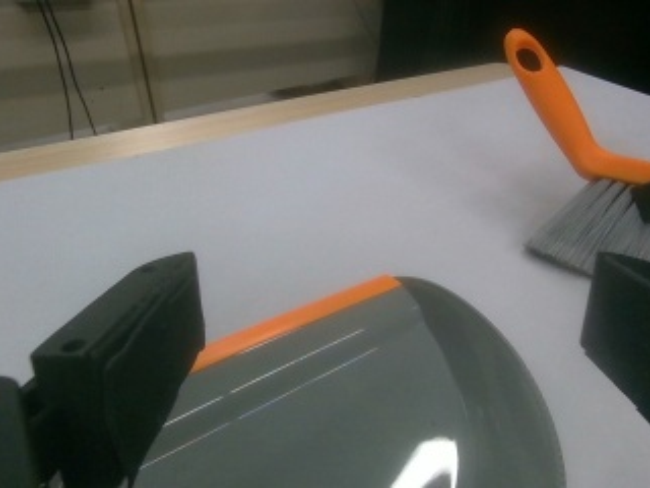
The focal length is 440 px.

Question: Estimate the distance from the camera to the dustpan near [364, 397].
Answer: The camera depth at the dustpan near [364, 397] is 19.4 cm.

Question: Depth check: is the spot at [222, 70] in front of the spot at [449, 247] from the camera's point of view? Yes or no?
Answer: No.

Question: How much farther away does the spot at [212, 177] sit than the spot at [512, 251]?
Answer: How much farther the spot at [212, 177] is than the spot at [512, 251] from the camera: 5.7 cm.

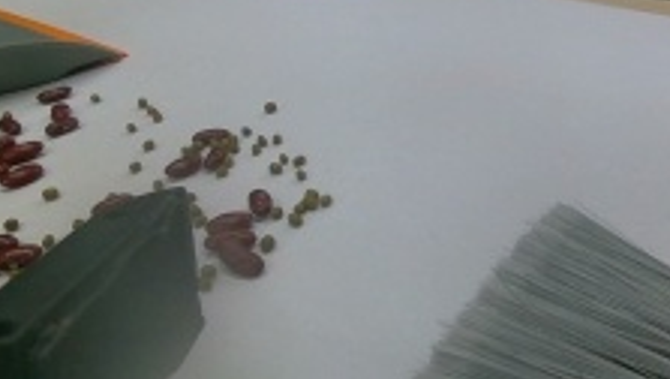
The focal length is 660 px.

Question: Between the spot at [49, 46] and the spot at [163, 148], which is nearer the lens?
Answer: Of the spot at [49, 46] and the spot at [163, 148], the one nearer the lens is the spot at [163, 148].

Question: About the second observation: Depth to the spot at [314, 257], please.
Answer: From where the picture was taken, the spot at [314, 257] is about 22.2 cm away.

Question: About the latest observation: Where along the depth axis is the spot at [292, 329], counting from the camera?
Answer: The camera sees the spot at [292, 329] at a depth of 19.6 cm.

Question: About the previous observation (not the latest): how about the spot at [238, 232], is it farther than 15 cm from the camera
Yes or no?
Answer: Yes.

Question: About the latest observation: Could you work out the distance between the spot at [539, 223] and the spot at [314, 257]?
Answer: A string stretched from the spot at [539, 223] to the spot at [314, 257] would measure 7.9 cm.

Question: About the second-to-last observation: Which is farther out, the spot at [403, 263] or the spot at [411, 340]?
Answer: Between the spot at [403, 263] and the spot at [411, 340], the one lying at greater depth is the spot at [403, 263].

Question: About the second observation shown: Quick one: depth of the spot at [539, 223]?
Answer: The depth of the spot at [539, 223] is 22.4 cm.

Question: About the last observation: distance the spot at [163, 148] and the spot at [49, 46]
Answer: The straight-line distance between the spot at [163, 148] and the spot at [49, 46] is 11.3 cm.

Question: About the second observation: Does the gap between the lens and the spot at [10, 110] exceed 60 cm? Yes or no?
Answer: No.

